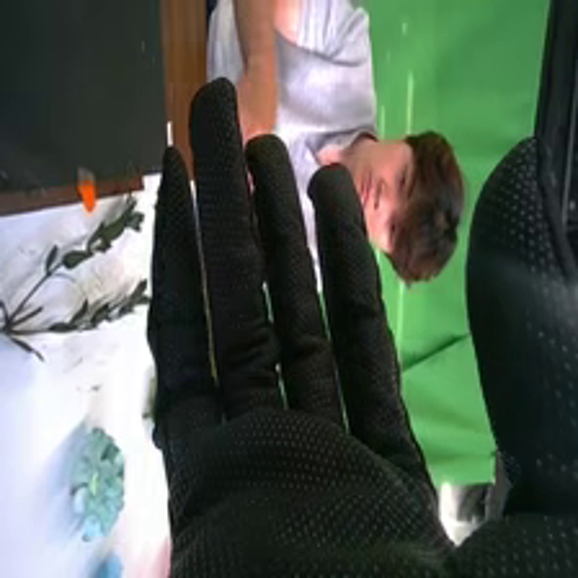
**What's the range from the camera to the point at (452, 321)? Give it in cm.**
145.9

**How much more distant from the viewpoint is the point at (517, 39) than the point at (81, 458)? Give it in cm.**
92.6

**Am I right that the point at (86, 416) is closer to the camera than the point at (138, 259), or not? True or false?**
True.

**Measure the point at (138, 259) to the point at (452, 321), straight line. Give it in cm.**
152.4

